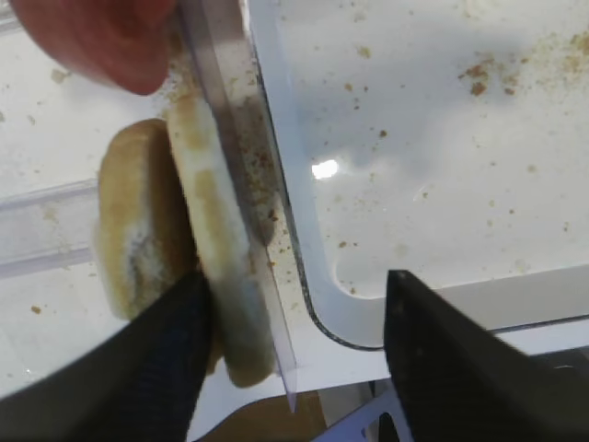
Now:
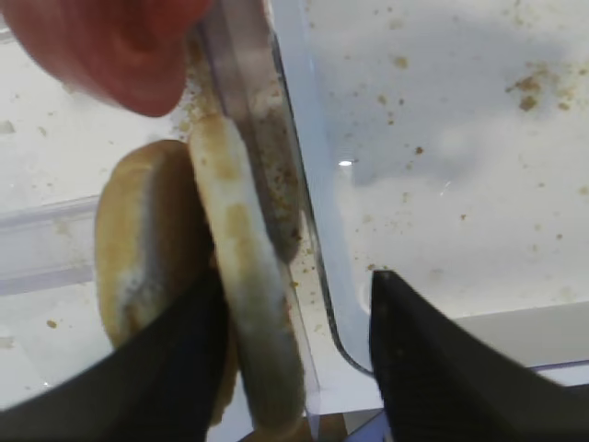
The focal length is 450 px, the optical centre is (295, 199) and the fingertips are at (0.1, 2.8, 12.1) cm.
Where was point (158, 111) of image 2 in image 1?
[145, 90]
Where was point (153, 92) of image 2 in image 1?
[139, 72]
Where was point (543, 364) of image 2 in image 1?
[502, 327]
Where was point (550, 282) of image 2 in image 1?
[505, 255]
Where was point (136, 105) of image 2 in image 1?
[124, 82]
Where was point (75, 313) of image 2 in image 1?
[59, 298]
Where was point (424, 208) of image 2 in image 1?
[390, 188]
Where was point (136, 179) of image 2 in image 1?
[135, 148]
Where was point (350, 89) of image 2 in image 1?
[319, 77]
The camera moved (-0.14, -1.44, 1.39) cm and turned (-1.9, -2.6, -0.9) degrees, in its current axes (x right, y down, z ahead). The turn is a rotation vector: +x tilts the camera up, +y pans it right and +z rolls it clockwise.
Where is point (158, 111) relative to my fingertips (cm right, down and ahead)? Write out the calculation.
Match in image 1: (145, 90)
Lens distortion: small
With the camera's turn undone = (145, 90) rotated by (1.9, 2.6, 0.9) degrees = (168, 74)
Parallax in y = 74 − 111 = -37 px
Pixels from centre = 74 − 199 = -125 px
Depth = (focal length × move down − pixels from centre × move ahead) / parallax = (450 × (-1.44) − (-125) × 1.39) / (-37) = (-648 − (-173.75)) / (-37) = -474.25 / (-37) = 12.8 cm
Right of the camera = (x − centre x) × depth / focal length = (158 − 295) × 12.8 / 450 = -3.9 cm
Down from the camera = (y − centre y) × depth / focal length = (111 − 199) × 12.8 / 450 = -2.5 cm
Offset = (right, down, depth) − fingertips = (-3.9, -2.5, 12.8) − (0.1, 2.8, 12.1) = (-4.0, -5.3, 0.7) cm
Between the fingers? no
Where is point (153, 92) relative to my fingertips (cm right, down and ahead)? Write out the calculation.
Match in image 1: (139, 72)
Lens distortion: small
With the camera's turn undone = (139, 72) rotated by (1.9, 2.6, 0.9) degrees = (162, 55)
Parallax in y = 55 − 92 = -37 px
Pixels from centre = 55 − 199 = -144 px
Depth = (focal length × move down − pixels from centre × move ahead) / parallax = (450 × (-1.44) − (-144) × 1.39) / (-37) = (-648 − (-200.16)) / (-37) = -447.84 / (-37) = 12.1 cm
Right of the camera = (x − centre x) × depth / focal length = (153 − 295) × 12.1 / 450 = -3.8 cm
Down from the camera = (y − centre y) × depth / focal length = (92 − 199) × 12.1 / 450 = -2.9 cm
Offset = (right, down, depth) − fingertips = (-3.8, -2.9, 12.1) − (0.1, 2.8, 12.1) = (-3.9, -5.7, 0.0) cm
Between the fingers? no
